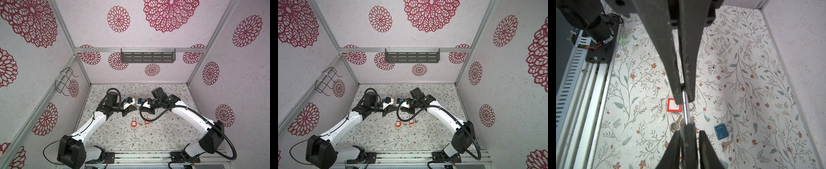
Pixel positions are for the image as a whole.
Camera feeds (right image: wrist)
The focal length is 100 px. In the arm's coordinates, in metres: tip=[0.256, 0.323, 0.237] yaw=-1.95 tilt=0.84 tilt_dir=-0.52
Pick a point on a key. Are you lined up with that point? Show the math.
Key: pixel (685, 111)
Spot straight below the gripper: (689, 135)
Gap right in the picture ≈ -0.007 m
Gap up in the picture ≈ 0.020 m
Picture right, in the arm's axes = (cos(yaw), sin(yaw)) = (cos(-1.95), sin(-1.95)) = (-0.370, -0.929)
Picture up, in the arm's axes = (-sin(yaw), cos(yaw)) = (0.929, -0.370)
Move = gap right · picture right + gap up · picture up = -0.007 · (-0.370, -0.929) + 0.020 · (0.929, -0.370) = (0.021, -0.001) m
Goal = tip + move = (0.256, 0.323) + (0.021, -0.001) = (0.277, 0.322) m
Distance to move = √(0.021² + (-0.001)²) = 0.021 m
Lined up (within 0.02 m)? 0.021 ≥ 0.02, so no
